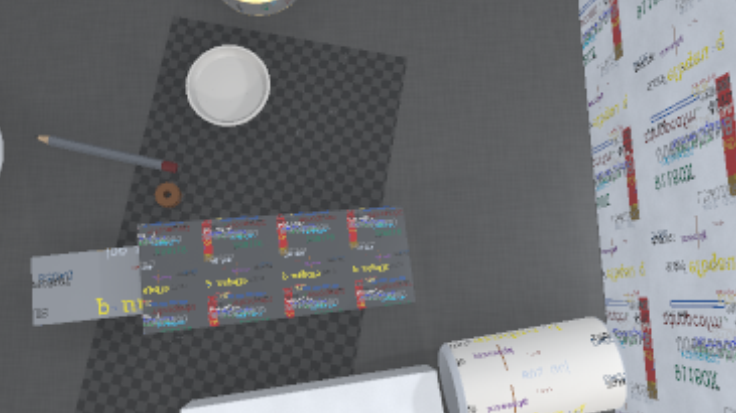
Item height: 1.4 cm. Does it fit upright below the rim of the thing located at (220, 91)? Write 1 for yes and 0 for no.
0
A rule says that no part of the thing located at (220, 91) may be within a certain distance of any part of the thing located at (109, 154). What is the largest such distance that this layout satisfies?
4.3 cm
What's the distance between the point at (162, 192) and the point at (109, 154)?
5.7 cm
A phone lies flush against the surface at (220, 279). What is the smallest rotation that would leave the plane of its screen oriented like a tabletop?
17 deg
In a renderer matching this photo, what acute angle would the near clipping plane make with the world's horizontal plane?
9 deg
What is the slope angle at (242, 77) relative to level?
0 deg
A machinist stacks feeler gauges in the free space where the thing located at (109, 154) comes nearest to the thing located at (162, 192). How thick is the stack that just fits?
0.9 cm
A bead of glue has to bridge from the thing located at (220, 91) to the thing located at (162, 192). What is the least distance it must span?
5.9 cm
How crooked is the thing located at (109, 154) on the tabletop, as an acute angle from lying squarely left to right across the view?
12 deg
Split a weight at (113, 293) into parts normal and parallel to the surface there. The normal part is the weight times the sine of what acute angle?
90 deg
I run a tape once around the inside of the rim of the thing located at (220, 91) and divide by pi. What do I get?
6.6 cm
